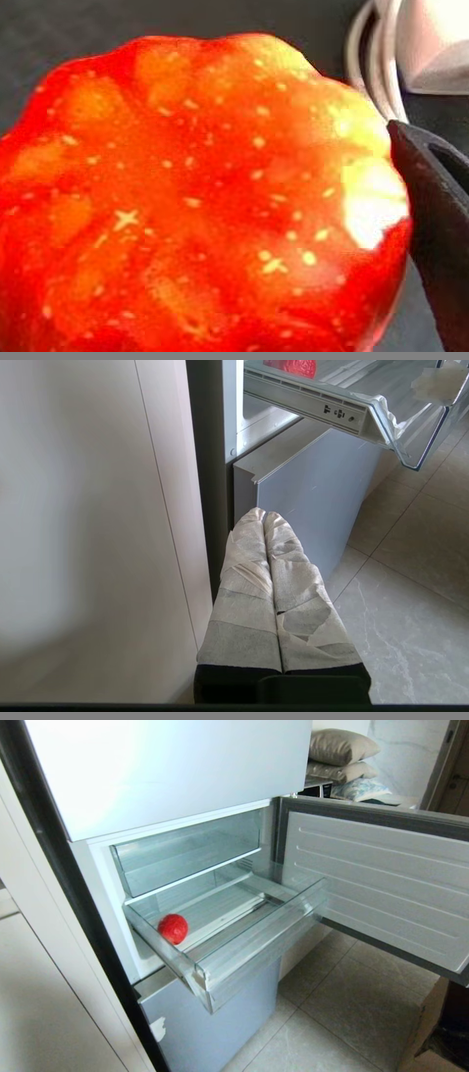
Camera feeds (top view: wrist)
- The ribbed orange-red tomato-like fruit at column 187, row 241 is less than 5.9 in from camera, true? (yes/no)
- yes
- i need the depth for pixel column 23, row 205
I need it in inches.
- 4.2 in
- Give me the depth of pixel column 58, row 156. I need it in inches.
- 4.3 in
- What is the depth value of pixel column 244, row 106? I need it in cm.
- 11.2 cm
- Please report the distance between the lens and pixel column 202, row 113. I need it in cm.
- 11.3 cm
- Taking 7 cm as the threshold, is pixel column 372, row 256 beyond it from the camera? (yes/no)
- yes
